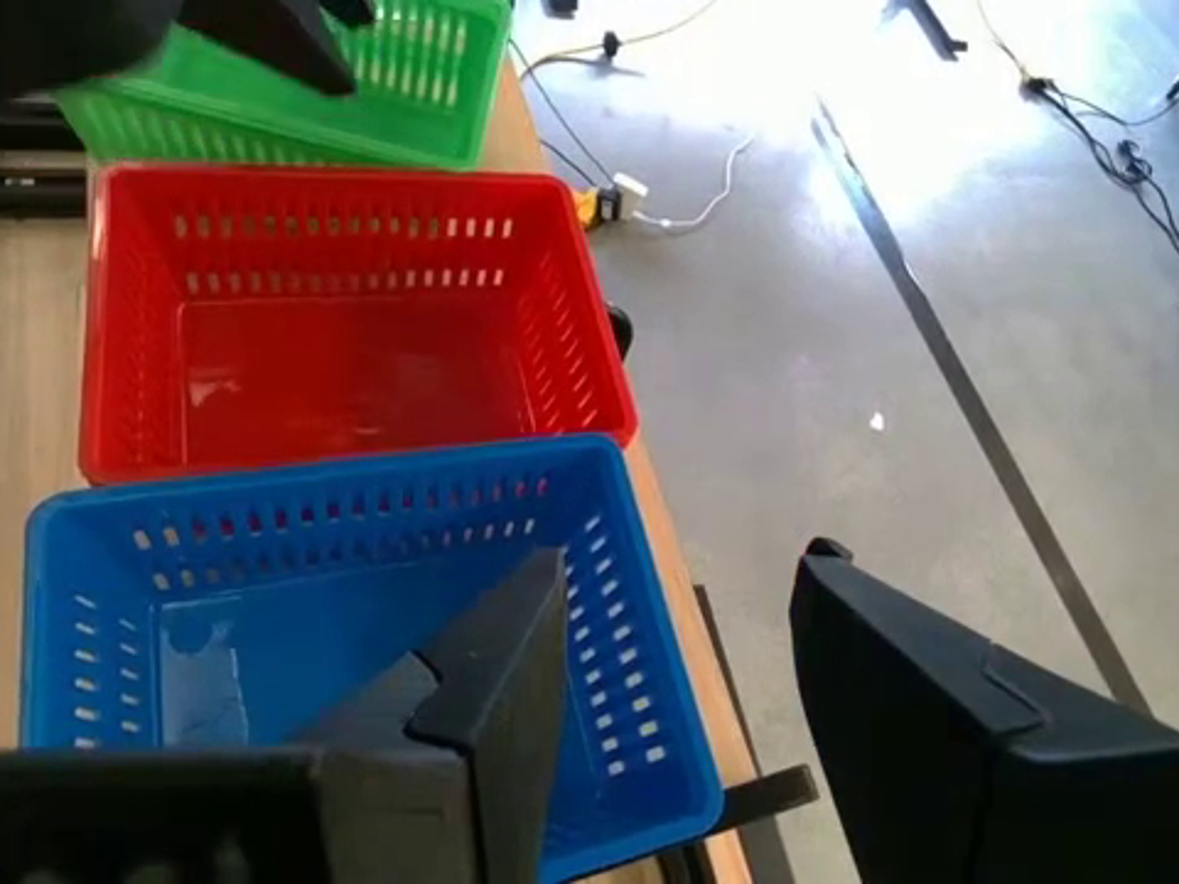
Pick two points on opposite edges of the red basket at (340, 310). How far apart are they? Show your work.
Actual size ≈ 15.9 cm
Edges: (88, 326), (597, 287)
Size in pixels = √((597 − 88)² + (326 − 287)²) = 510 px
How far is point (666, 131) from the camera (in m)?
2.123
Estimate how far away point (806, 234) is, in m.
2.070
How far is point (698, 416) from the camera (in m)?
1.667
